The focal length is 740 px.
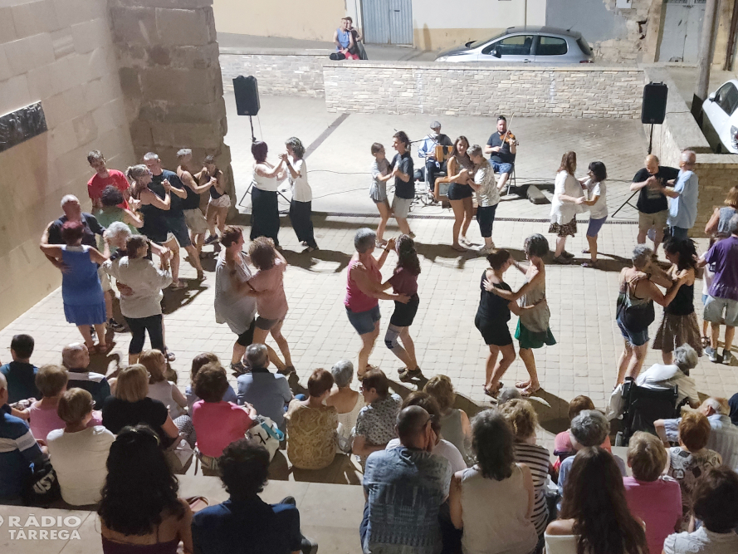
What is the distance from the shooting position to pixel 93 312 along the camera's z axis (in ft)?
23.9

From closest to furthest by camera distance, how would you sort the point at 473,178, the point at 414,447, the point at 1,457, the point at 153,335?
the point at 414,447, the point at 1,457, the point at 153,335, the point at 473,178

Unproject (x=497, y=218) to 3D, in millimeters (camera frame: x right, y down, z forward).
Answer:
(1877, -847, 10803)

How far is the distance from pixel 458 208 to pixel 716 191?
3270 millimetres

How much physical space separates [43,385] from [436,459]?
2.73 meters

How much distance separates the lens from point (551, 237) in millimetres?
10206

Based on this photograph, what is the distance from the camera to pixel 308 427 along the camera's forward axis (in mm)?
5186

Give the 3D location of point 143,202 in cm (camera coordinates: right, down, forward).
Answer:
(-252, -83, 829)

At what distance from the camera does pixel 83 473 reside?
458 cm

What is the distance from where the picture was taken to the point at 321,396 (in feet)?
16.7

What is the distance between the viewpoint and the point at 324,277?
9300mm

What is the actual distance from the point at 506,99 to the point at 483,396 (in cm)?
1062

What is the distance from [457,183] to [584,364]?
3156mm

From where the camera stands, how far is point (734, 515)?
327cm

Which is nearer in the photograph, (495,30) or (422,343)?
(422,343)

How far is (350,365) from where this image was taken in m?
5.36

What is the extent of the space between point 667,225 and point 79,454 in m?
6.89

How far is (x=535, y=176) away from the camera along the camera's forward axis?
1238cm

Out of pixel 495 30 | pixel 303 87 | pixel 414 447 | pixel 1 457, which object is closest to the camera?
pixel 414 447

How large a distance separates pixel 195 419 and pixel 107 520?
5.04 feet

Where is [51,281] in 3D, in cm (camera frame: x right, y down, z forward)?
(-392, 6, 918)

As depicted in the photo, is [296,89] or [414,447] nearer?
[414,447]

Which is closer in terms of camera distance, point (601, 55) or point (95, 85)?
point (95, 85)
